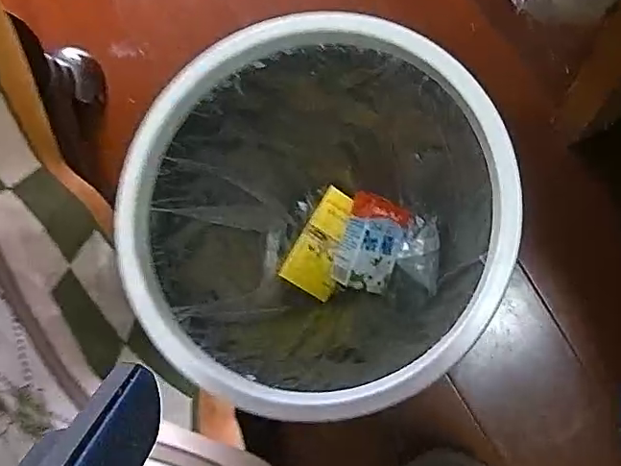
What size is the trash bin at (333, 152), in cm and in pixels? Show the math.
True size ≈ 24.5 cm
Edge pixels: (319, 12), (319, 420)
Size in pixels = 420 - 12 = 408 px
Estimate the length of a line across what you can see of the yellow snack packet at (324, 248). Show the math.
True size ≈ 9.5 cm
Edge pixels: (301, 289), (351, 201)
Size in pixels = √((351 - 301)² + (289 - 201)²) = 101 px
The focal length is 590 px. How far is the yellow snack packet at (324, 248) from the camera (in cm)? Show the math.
Depth = focal length · true size / size in pixels = 590 · 9.5 / 101 = 55.5 cm
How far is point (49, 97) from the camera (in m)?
0.563
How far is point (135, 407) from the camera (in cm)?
9.8
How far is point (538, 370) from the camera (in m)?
0.571
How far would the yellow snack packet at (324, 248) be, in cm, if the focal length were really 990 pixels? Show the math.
Depth = focal length · true size / size in pixels = 990 · 9.5 / 101 = 93.1 cm
